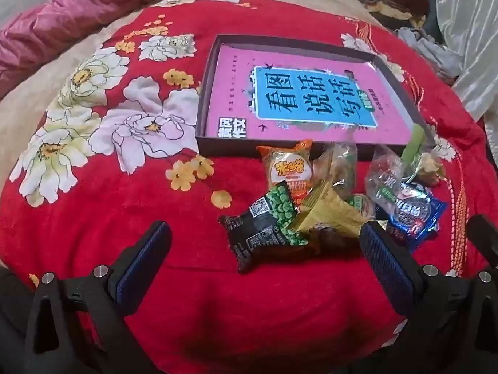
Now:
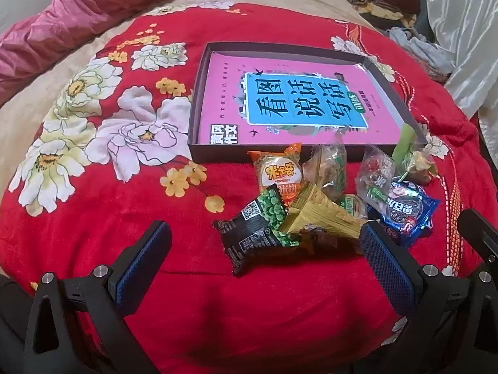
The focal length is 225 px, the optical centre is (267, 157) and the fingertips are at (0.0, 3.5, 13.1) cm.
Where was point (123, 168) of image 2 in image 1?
[127, 159]
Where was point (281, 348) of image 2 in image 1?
[283, 348]
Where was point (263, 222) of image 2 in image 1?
[271, 220]
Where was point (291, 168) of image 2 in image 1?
[301, 164]
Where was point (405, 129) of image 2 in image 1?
[415, 129]
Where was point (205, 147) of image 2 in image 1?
[212, 141]
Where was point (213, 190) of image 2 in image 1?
[220, 185]
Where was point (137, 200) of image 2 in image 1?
[141, 193]
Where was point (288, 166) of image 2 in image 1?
[298, 162]
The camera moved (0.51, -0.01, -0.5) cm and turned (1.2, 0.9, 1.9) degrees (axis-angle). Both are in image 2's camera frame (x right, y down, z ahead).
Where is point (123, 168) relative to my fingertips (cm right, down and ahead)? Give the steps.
Match in image 1: (127, 159)
Lens distortion: too large to triangulate
Estimated depth ≈ 19.4 cm
Right of the camera ≈ -14.7 cm
Down from the camera ≈ 1.1 cm
From the fingertips = (right, down, depth) − fingertips = (-14.7, 1.1, 19.4) − (0.0, 3.5, 13.1) = (-14.7, -2.4, 6.3) cm
If I closed now, would that point be between the fingertips? no
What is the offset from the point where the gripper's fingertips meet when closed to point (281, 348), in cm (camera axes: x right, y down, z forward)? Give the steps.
Match in image 1: (283, 348)
Lens distortion: too large to triangulate
Estimated depth ≈ 13.2 cm
Right of the camera ≈ 1.1 cm
Down from the camera ≈ 15.3 cm
From the fingertips = (right, down, depth) − fingertips = (1.1, 15.3, 13.2) − (0.0, 3.5, 13.1) = (1.1, 11.8, 0.1) cm
If I closed now, would that point be between the fingertips? no
